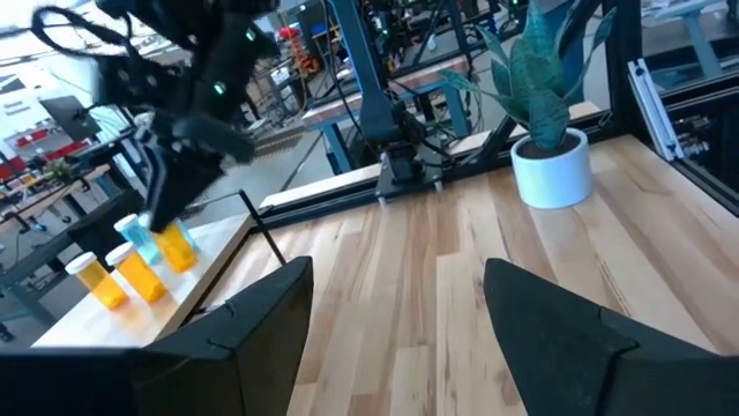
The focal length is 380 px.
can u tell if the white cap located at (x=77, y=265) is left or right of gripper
left
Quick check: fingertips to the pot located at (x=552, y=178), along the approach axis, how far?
37.5 cm
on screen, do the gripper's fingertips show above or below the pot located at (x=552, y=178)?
below
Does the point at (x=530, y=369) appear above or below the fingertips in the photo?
below
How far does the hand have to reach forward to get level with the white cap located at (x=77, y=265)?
24.1 cm
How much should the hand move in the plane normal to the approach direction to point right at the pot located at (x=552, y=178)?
22.3 cm right, 7.0 cm down
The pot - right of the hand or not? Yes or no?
yes
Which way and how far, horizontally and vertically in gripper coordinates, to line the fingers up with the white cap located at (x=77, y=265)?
31.4 cm left, 12.7 cm down
